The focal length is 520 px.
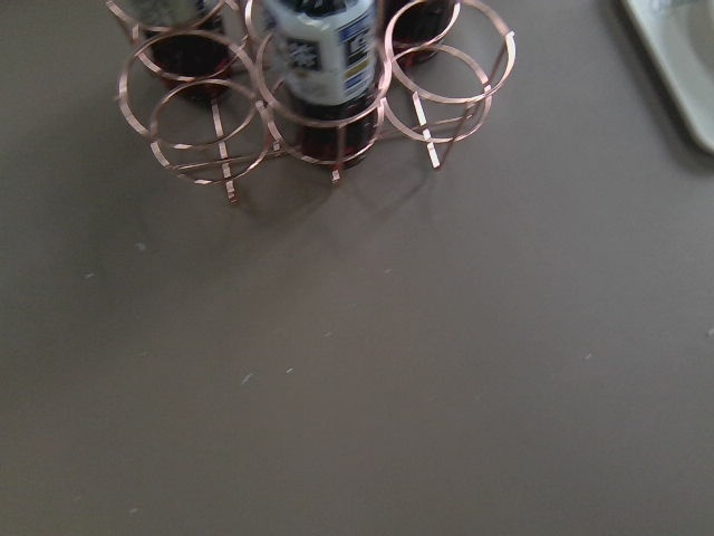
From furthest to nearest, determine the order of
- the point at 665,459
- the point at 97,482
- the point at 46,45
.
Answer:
the point at 46,45 → the point at 665,459 → the point at 97,482

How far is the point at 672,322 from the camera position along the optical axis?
17.39 inches

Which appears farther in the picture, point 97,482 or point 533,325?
point 533,325

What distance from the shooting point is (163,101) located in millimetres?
434

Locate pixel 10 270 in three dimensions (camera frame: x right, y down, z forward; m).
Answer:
(-0.269, 0.000, 0.402)

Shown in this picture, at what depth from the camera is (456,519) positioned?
0.39 meters

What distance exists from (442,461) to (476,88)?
1.057ft

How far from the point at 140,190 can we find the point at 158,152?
3.5 cm

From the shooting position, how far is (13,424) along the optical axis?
0.38 meters

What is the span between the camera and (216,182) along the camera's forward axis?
1.398ft

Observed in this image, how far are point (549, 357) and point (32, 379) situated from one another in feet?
1.32

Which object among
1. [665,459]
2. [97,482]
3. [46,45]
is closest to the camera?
[97,482]

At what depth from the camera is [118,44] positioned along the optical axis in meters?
0.45

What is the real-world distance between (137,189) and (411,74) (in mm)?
257

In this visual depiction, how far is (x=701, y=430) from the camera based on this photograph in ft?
1.39

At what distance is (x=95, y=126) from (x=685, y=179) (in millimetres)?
521

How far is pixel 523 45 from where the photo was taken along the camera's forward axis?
49.1 cm

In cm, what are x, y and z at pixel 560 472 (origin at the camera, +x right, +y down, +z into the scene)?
(15.9, 15.8, 40.6)

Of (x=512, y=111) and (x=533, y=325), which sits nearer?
(x=533, y=325)

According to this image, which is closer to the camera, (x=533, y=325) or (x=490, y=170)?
(x=533, y=325)

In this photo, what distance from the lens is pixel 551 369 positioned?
1.390ft

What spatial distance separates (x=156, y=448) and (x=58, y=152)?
25.2 cm

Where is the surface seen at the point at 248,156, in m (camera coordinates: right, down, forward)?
(-0.091, -0.095, 0.433)
